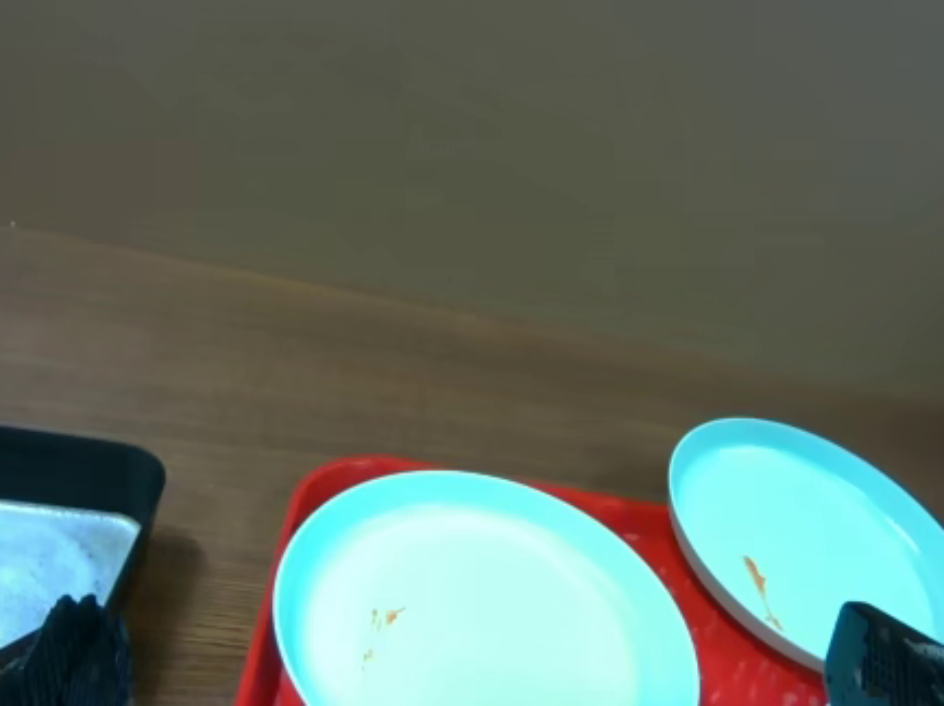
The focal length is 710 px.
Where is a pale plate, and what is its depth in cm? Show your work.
Pixel: (487, 643)
Endpoints: (275, 624), (687, 630)
Apparent size = √((687 - 275)² + (630 - 624)²) = 412 px
True size ≈ 18.0 cm
Distance from the camera = focal length × true size / apparent size = 710 × 18.0 / 412 = 31.0 cm
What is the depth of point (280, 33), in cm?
48.7
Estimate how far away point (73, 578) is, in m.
0.284
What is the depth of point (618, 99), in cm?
52.9
